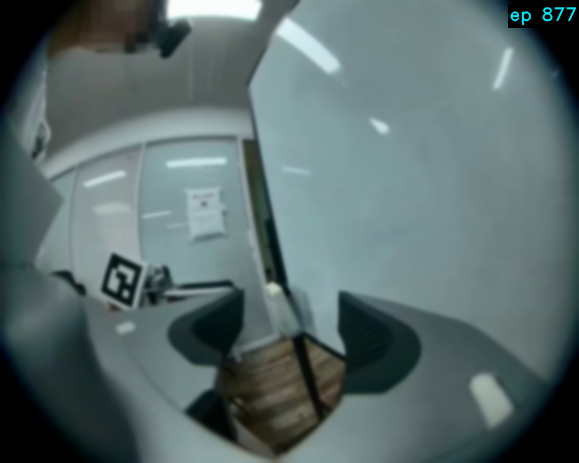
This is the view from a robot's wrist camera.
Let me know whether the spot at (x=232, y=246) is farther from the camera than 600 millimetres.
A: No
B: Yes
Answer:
B: Yes
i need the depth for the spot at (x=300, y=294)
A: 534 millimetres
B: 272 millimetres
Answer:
B: 272 millimetres
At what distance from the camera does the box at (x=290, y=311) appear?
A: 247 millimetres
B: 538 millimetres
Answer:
A: 247 millimetres
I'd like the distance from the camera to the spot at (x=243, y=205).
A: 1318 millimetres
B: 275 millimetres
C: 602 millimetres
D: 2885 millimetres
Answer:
A: 1318 millimetres
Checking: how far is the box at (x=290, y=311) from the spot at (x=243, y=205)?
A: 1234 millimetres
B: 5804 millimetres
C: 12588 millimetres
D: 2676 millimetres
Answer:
A: 1234 millimetres
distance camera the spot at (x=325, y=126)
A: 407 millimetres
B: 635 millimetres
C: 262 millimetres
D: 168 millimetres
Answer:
D: 168 millimetres
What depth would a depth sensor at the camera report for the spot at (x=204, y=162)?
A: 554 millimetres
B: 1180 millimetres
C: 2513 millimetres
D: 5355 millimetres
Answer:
B: 1180 millimetres
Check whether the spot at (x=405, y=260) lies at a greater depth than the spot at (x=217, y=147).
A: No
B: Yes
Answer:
A: No
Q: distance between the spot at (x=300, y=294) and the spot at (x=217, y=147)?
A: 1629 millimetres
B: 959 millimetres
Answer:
A: 1629 millimetres
